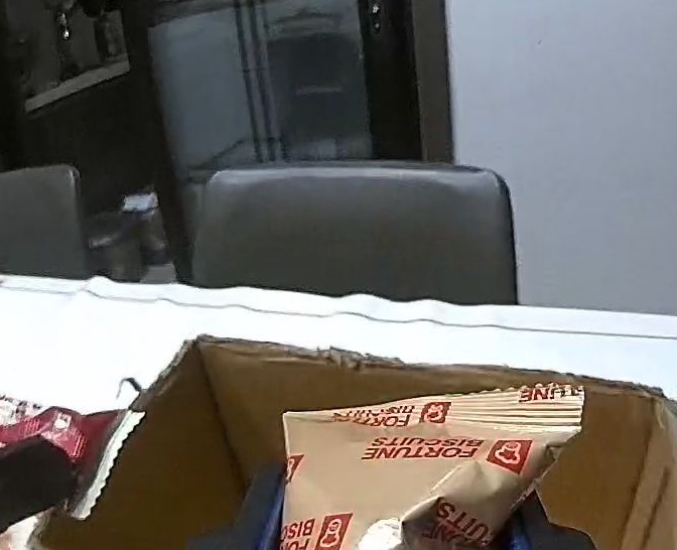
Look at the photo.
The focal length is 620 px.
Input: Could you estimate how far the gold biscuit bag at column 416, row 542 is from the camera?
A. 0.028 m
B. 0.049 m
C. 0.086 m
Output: C
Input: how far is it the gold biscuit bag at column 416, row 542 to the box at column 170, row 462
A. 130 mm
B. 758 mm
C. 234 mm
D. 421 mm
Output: C
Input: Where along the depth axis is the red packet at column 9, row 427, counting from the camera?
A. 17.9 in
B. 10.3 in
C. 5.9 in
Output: C
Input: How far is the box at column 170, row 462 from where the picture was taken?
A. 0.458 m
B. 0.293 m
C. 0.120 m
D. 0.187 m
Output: B
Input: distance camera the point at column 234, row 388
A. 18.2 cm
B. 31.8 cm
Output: B
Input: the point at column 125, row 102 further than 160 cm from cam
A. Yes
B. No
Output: A
